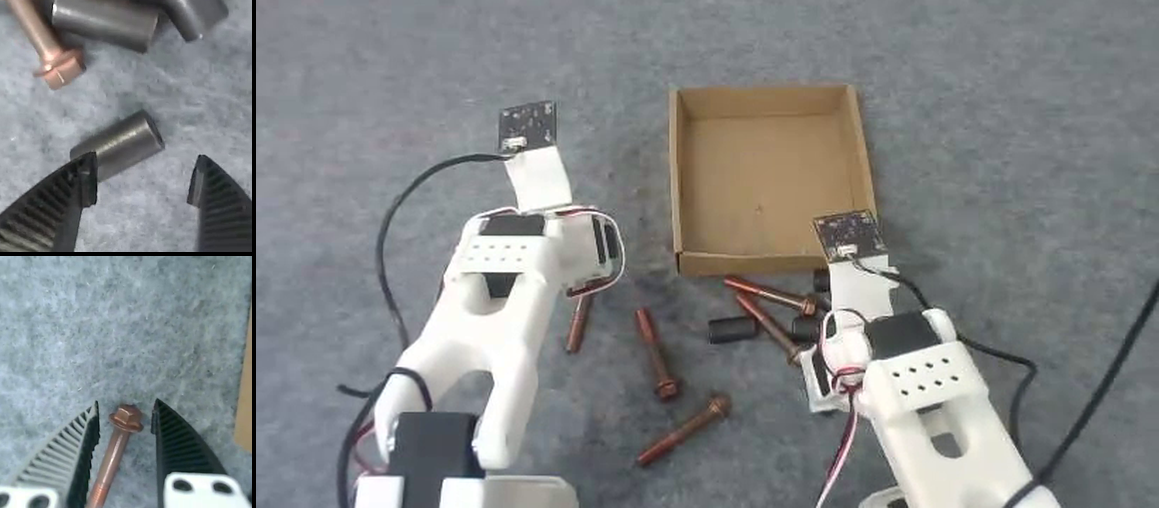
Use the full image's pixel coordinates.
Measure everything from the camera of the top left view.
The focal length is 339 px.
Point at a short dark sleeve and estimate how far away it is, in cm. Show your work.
Pixel: (120, 145)
Edges: (106, 128), (126, 167)
Size in the image = √((126 − 106)² + (167 − 128)²) = 44 px
Real size ≈ 1.7 cm
Distance from the camera = focal length × real size / size in the image = 339 × 1.7 / 44 = 13.1 cm
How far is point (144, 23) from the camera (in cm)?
11.3
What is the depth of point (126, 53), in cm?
13.2
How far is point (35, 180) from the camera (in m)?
0.150
